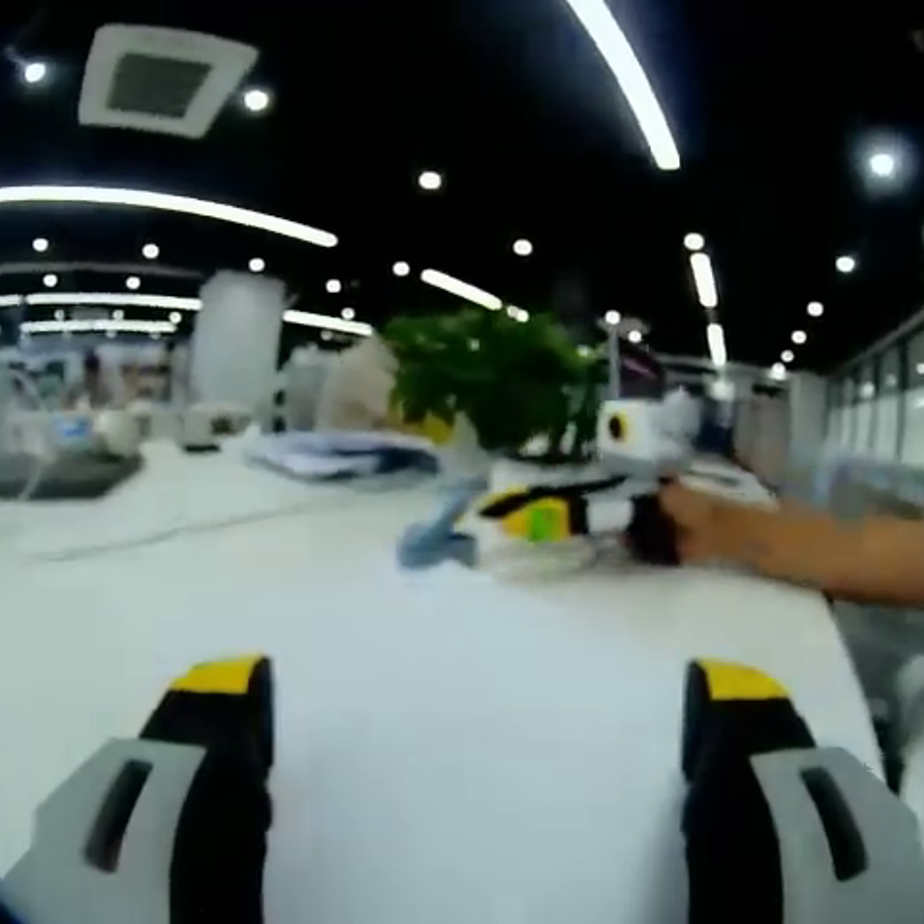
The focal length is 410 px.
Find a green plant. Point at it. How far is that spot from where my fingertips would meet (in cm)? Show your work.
Where the fingertips would meet: pixel (480, 637), depth: about 12.4 cm
Green plant: pixel (487, 366), depth: about 50.7 cm
Ahead = object depth - fingertip depth = 50.7 - 12.4 = 38.3 cm
Right of the fingertips: about 0.1 cm
Down from the fingertips: about -19.0 cm
Distance = sqrt(ahead^2 + right^2 + down^2) = sqrt(38.3^2 + 0.1^2 + (-19.0)^2) = 42.8 cm
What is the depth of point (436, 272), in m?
4.961
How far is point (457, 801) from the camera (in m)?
0.102
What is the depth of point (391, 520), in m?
0.403
